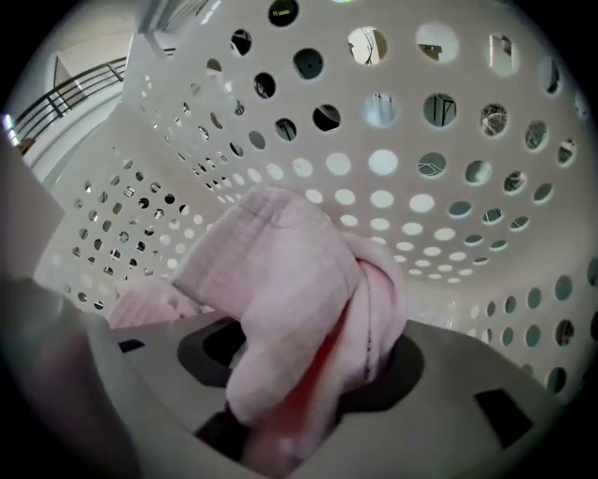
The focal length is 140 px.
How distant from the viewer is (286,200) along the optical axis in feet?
0.290
